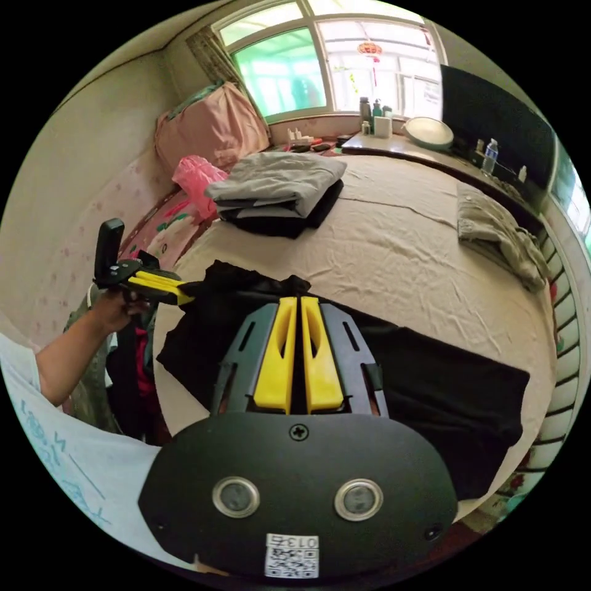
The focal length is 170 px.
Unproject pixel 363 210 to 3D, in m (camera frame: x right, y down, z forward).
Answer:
(0.188, -0.246, 0.423)

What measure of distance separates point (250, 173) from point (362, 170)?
44.6 centimetres

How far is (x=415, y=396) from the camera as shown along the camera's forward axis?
7.92 inches

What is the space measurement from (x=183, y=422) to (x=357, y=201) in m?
0.709

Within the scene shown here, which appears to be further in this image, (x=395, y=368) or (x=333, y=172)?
(x=333, y=172)

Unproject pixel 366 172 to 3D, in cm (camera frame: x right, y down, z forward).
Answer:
(28.2, -50.8, 54.4)

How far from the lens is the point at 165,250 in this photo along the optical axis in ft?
2.529

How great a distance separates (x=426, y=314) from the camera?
26.1cm

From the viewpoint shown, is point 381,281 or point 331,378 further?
point 381,281

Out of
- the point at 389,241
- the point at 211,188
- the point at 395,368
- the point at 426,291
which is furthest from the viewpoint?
the point at 211,188

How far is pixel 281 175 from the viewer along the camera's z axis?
0.383 m

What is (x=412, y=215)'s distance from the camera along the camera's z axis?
1.264ft

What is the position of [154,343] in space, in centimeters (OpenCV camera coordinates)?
(-37.2, 11.8, 35.3)

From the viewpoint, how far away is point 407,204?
16.18 inches

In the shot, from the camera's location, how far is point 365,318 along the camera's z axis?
279 millimetres

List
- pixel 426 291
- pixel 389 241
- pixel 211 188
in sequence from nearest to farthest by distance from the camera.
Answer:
pixel 426 291 < pixel 389 241 < pixel 211 188

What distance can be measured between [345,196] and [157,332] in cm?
67.5

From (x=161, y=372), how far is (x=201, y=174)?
854mm

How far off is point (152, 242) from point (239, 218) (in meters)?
0.953

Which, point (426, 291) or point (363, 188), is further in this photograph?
point (363, 188)

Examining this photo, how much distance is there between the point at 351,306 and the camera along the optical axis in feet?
0.989

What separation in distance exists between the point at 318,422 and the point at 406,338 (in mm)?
264

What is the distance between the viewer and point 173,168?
4.318ft
